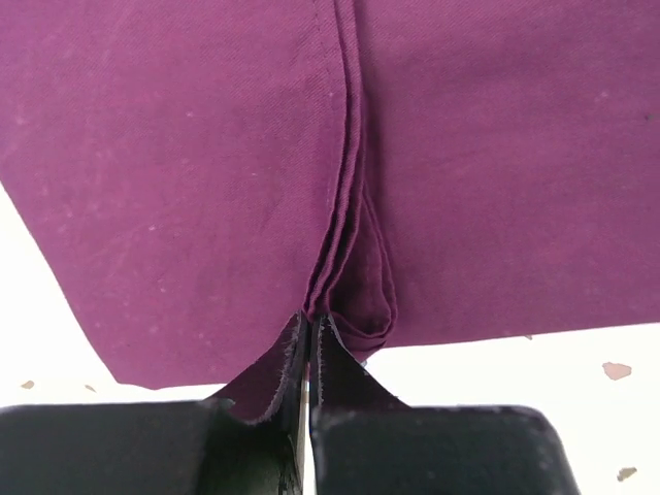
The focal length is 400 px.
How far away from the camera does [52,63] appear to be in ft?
0.438

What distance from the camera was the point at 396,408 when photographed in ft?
0.111

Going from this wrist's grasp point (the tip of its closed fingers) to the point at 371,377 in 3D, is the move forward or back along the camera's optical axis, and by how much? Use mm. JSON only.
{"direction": "back", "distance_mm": 61}

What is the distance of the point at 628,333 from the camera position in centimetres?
14.3

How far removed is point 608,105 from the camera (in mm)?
117

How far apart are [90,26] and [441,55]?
0.111 meters

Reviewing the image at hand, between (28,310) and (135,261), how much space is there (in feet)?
0.328

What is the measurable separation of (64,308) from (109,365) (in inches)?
1.74

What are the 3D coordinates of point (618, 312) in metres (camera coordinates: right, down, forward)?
(0.099, 0.022, 0.140)

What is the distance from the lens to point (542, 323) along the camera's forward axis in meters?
0.146

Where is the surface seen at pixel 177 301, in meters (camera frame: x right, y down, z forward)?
(-0.065, 0.021, 0.164)

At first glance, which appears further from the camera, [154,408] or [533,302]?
[533,302]

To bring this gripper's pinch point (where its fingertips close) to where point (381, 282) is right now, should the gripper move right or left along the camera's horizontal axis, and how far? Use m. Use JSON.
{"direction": "right", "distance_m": 0.024}

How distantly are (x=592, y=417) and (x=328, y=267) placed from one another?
0.121 m

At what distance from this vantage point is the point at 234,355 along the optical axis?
169 mm

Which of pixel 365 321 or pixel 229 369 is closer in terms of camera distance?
pixel 365 321

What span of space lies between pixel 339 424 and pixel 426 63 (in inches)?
4.45

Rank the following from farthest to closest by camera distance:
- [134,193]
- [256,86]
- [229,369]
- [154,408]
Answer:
1. [229,369]
2. [134,193]
3. [256,86]
4. [154,408]

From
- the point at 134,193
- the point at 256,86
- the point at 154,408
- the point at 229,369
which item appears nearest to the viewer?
the point at 154,408

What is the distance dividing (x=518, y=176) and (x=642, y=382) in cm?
9.3

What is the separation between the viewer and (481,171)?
13.0 cm

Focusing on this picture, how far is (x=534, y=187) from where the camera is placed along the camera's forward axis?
0.423 ft

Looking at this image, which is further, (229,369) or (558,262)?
(229,369)

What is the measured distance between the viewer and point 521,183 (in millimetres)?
129

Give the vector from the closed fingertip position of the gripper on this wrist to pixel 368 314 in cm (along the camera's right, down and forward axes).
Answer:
(2.0, -0.1, 0.2)

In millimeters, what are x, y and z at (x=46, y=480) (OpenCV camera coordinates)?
(-22, 17, 30)

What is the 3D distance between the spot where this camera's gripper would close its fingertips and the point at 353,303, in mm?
15
